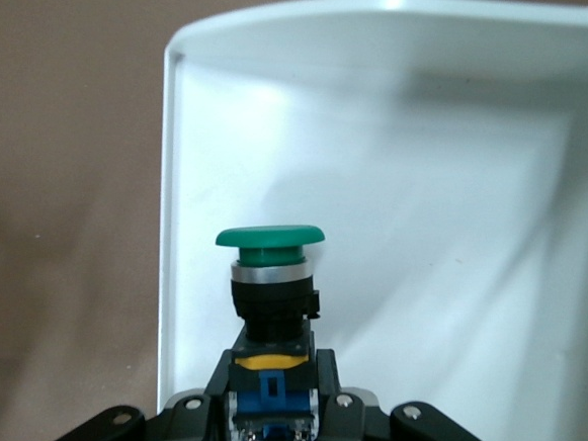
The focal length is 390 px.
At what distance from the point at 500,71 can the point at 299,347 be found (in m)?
0.143

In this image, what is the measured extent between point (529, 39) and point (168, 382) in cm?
22.1

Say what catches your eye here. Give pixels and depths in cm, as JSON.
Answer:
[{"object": "button", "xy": [271, 285], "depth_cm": 13.0}]

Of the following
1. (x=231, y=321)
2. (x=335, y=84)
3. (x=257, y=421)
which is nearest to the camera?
(x=257, y=421)

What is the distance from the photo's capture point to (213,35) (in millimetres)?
165

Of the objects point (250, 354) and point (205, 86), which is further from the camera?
point (205, 86)

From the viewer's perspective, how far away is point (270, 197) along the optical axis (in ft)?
0.603

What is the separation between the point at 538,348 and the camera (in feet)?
0.617

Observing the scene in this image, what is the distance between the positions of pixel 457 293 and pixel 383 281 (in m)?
0.038

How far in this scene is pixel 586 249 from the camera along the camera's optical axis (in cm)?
17.2

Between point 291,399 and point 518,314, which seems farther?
point 518,314

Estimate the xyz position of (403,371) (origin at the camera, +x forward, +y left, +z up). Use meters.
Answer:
(0.197, -0.056, -0.078)

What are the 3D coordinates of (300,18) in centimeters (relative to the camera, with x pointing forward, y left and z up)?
(14.8, -0.2, 7.6)

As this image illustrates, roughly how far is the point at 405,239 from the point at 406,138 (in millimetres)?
47

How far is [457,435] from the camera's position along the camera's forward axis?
0.097 m

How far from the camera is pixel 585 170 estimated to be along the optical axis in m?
0.173

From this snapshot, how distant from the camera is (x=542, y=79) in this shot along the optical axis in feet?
0.557

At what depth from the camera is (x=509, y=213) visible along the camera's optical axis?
0.182 metres
